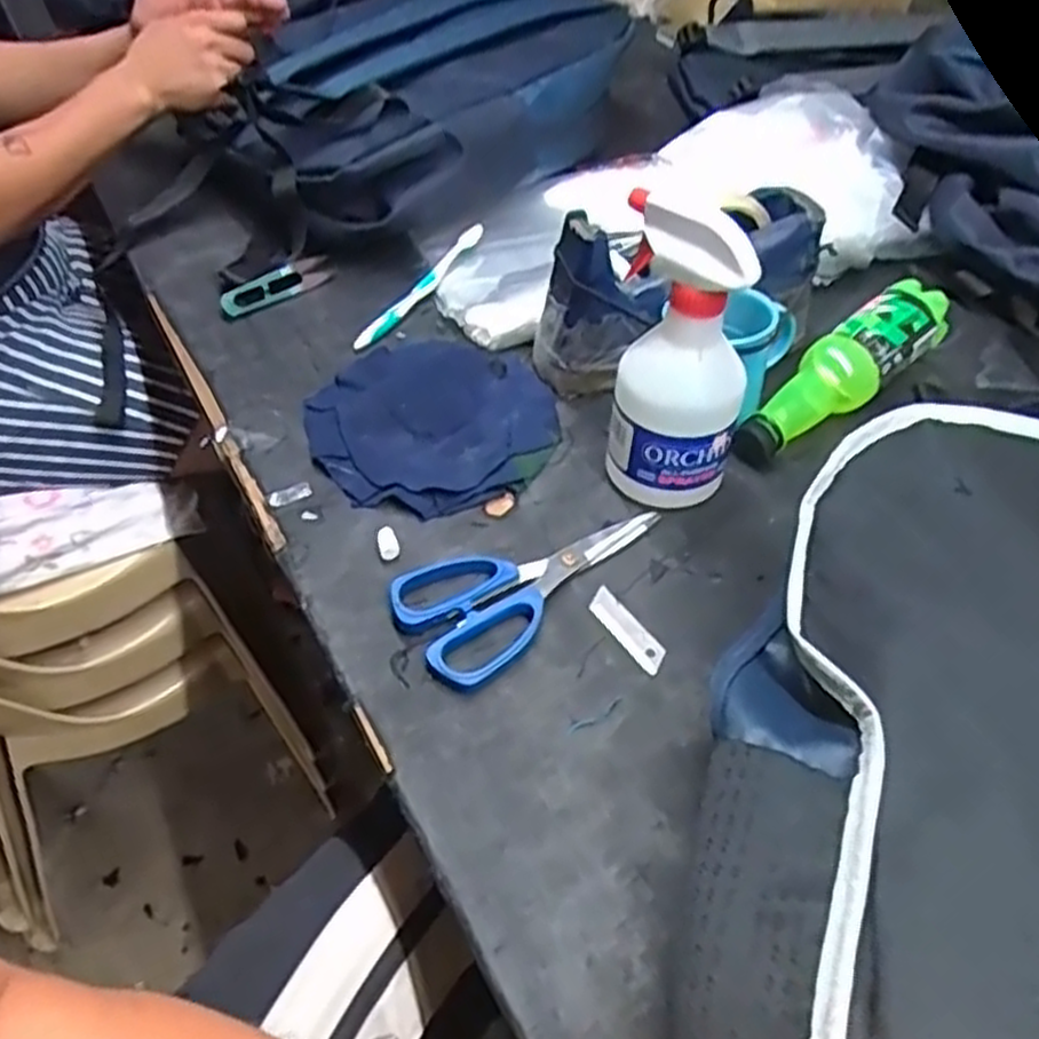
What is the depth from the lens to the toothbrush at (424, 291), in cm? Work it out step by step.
Opposite edges: (357, 351), (483, 228)
Actual size across the view ≈ 14.5 cm
Size in pixels = √((483 - 357)² + (351 - 228)²) = 176 px
Focal length ≈ 880 px
Distance from the camera = focal length × actual size / size in pixels = 880 × 14.5 / 176 = 72.5 cm
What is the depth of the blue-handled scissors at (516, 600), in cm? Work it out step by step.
Opposite edges: (391, 586), (657, 521)
Actual size across the view ≈ 16.4 cm
Size in pixels = √((657 - 391)² + (586 - 521)²) = 274 px
Distance from the camera = focal length × actual size / size in pixels = 880 × 16.4 / 274 = 52.7 cm
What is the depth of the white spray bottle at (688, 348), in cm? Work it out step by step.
Opposite edges: (698, 197), (670, 509)
Actual size across the view ≈ 18.7 cm
Size in pixels = √((698 - 670)² + (509 - 197)²) = 313 px
Distance from the camera = focal length × actual size / size in pixels = 880 × 18.7 / 313 = 52.6 cm
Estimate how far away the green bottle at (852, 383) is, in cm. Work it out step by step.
Opposite edges: (738, 457), (940, 290)
Actual size across the view ≈ 18.7 cm
Size in pixels = √((940 - 738)² + (457 - 290)²) = 262 px
Distance from the camera = focal length × actual size / size in pixels = 880 × 18.7 / 262 = 62.8 cm
